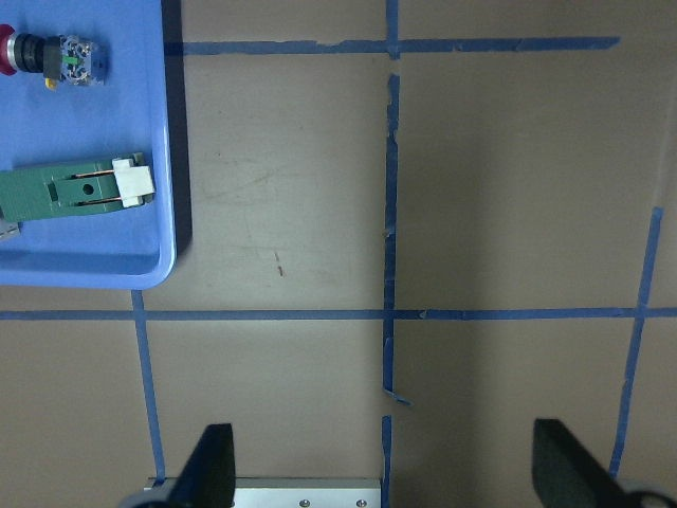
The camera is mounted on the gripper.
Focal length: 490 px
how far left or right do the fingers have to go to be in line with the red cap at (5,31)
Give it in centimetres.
About 27.8 cm left, I think.
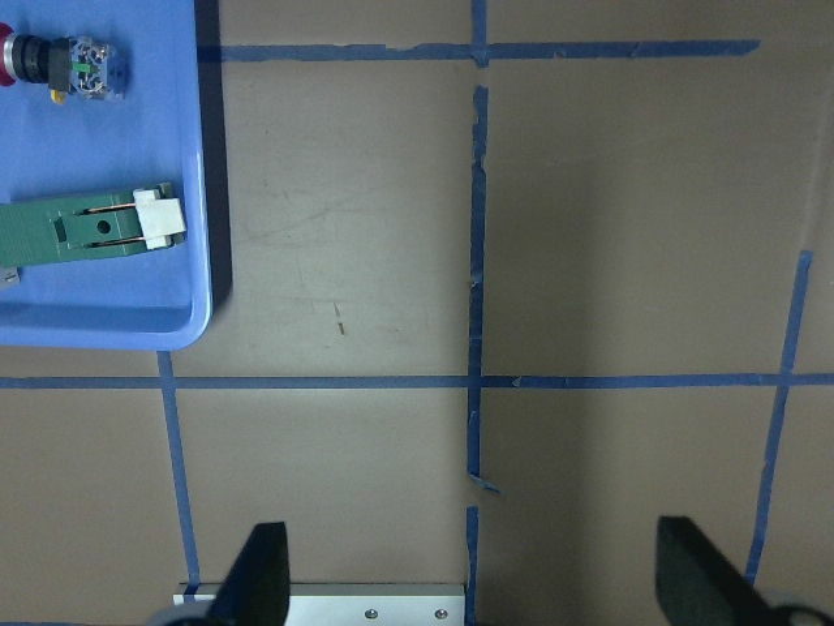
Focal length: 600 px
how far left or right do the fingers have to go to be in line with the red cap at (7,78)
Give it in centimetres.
About 28.3 cm left, I think.
